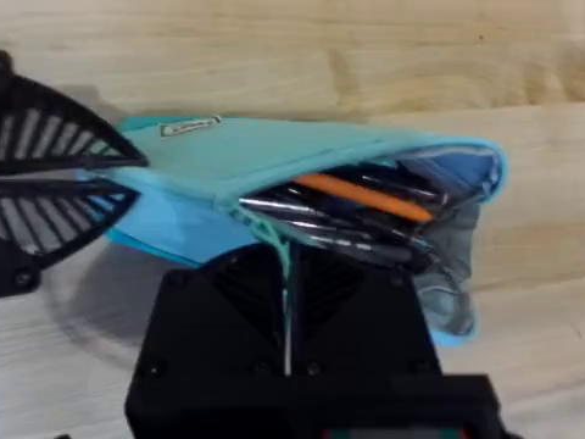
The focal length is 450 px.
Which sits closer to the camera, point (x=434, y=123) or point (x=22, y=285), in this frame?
Should be point (x=22, y=285).
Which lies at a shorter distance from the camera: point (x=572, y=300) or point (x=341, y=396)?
Point (x=341, y=396) is closest.
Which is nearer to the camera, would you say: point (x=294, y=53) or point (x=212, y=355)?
Point (x=212, y=355), I think.
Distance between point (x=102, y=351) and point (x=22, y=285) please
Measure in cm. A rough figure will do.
Around 14 cm.
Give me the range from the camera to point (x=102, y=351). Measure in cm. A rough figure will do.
That's 28 cm.
